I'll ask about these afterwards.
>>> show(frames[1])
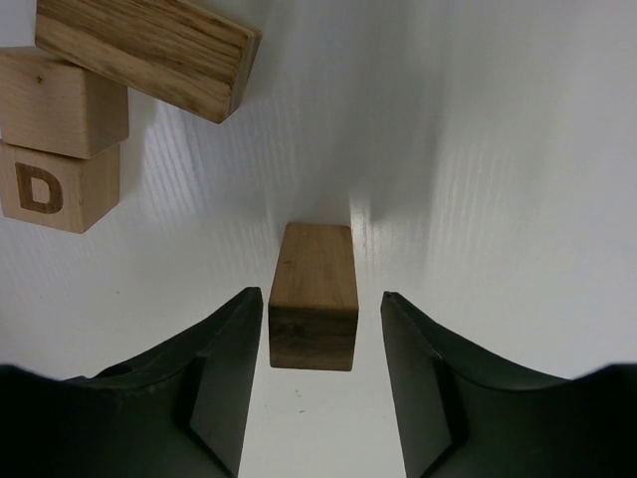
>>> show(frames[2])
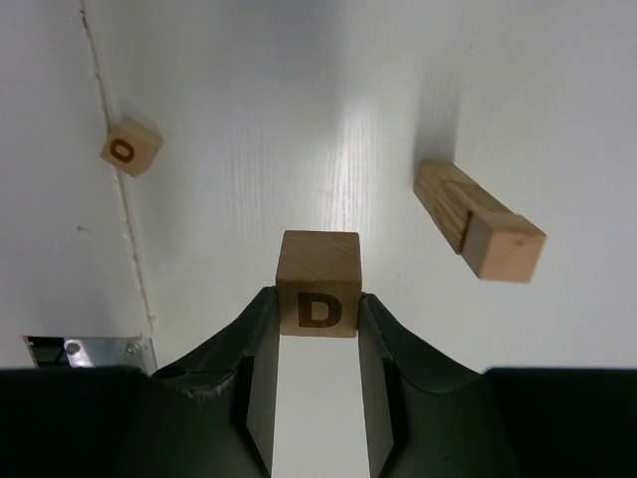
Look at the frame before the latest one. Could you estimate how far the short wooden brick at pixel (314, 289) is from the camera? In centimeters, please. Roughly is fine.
13 cm.
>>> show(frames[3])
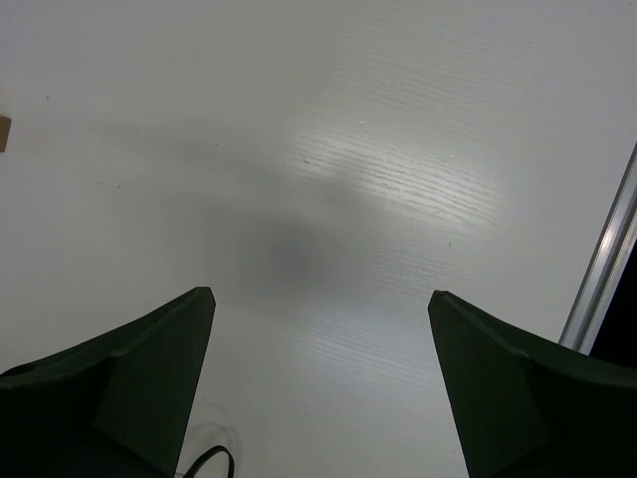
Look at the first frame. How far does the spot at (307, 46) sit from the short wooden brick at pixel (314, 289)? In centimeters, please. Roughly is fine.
9 cm.
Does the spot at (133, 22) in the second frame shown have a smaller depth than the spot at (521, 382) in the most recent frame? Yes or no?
No.
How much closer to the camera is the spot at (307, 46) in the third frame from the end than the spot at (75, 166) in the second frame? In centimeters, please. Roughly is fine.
18 cm.
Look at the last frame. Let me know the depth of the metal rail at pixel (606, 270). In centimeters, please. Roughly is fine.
32 cm.
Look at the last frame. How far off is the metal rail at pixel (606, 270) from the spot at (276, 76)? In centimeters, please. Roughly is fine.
31 cm.
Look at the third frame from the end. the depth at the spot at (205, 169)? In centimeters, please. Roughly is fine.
16 cm.
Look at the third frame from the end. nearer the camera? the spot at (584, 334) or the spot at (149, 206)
The spot at (149, 206).
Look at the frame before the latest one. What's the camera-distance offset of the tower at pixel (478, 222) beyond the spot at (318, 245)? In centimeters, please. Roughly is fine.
7 cm.
